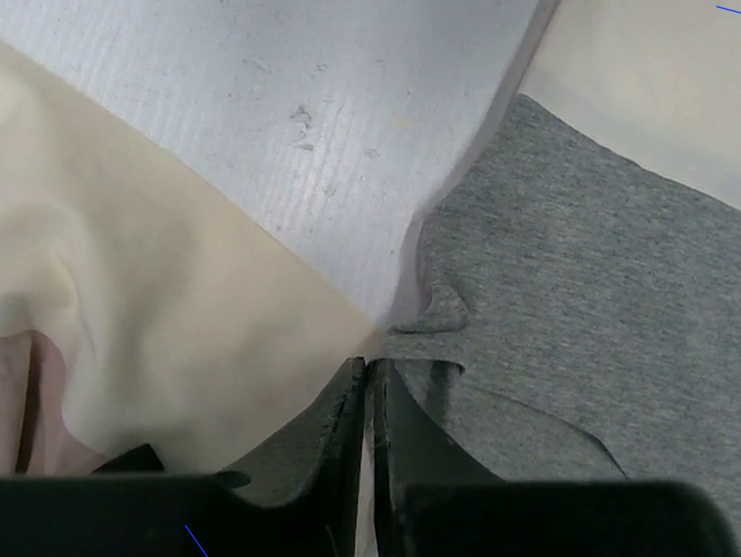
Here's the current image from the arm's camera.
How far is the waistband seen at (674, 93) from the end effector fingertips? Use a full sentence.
From the end effector fingertips to the waistband seen at (674, 93) it is 13 cm.
